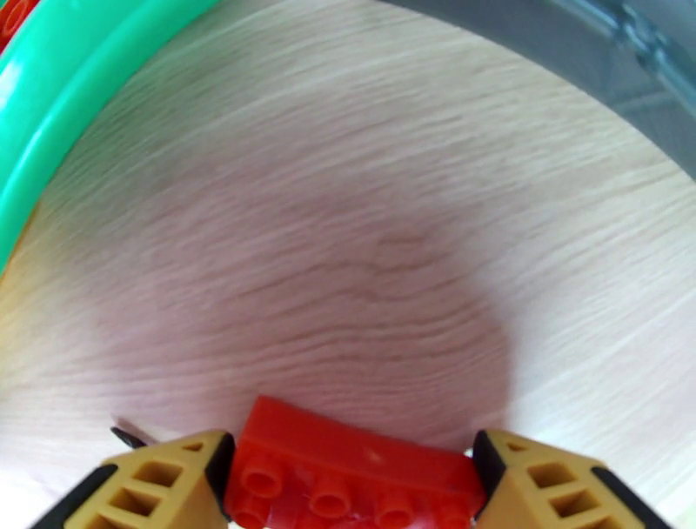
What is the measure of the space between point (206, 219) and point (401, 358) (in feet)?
0.19

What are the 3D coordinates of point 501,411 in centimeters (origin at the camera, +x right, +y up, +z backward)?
(4.2, -3.9, -9.1)

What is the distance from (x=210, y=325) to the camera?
88 mm

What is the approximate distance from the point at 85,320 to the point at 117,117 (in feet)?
0.20

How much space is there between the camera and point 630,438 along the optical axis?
9.5cm

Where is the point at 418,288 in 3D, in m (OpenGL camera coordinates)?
(0.016, -0.004, -0.084)

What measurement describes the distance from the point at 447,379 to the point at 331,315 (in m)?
0.03

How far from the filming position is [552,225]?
0.08m

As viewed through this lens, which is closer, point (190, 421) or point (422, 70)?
point (422, 70)

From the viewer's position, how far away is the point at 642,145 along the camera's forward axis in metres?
0.07

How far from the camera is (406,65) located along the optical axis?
7.3 cm

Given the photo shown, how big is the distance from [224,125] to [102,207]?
0.04 metres

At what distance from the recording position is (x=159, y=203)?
81mm

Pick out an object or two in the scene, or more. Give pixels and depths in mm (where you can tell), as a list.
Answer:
- green bin (52,130)
- grey tray (558,44)
- table (364,217): 81 mm
- red brick (331,452): 75 mm

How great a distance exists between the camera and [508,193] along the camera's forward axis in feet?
0.26

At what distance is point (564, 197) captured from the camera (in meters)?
0.08
